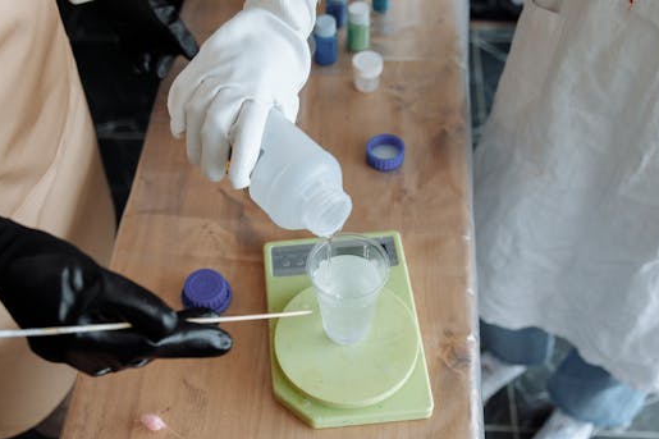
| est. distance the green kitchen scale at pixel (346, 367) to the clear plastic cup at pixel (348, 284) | 0.075 metres |
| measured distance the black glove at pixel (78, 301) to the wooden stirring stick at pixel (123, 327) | 0.040 metres |
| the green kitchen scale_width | 0.149 metres |
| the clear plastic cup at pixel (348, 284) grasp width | 0.065 metres |
